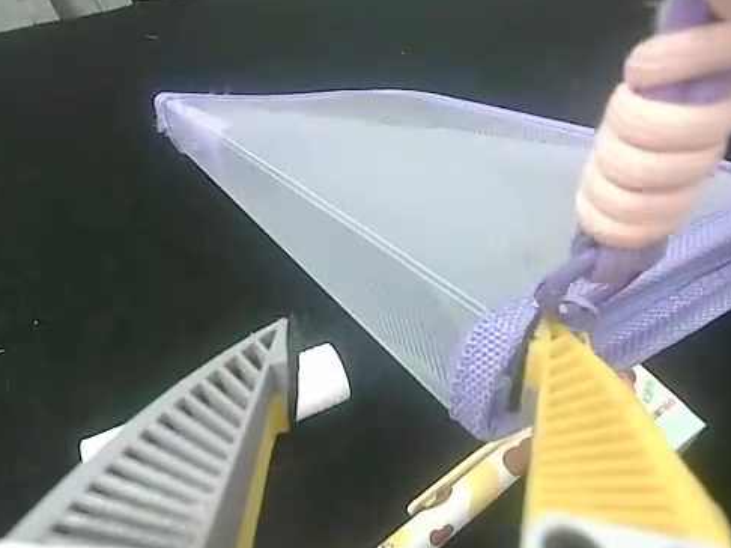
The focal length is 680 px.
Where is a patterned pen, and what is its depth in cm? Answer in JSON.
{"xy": [438, 521], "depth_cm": 20.6}
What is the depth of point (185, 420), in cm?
9.6
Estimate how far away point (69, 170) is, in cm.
32.7
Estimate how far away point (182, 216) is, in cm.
30.6
